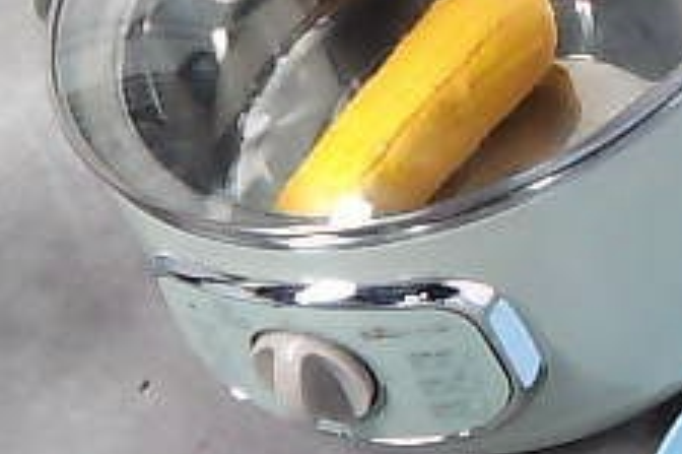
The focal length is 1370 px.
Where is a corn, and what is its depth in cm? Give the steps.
Location: (476, 53)
Opposite edges: (378, 70), (470, 154)
Size in pixels = sqrt((470 - 378)**2 + (154 - 70)**2) = 125 px
Physical size ~ 4.2 cm
Distance = focal length * physical size / size in pixels = 1370 * 4.2 / 125 = 46.0 cm
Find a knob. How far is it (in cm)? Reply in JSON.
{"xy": [321, 379], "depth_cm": 40.0}
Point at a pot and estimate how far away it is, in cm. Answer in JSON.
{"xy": [570, 281], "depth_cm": 37.6}
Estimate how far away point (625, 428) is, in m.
0.455
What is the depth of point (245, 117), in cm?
51.5
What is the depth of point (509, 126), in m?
0.483
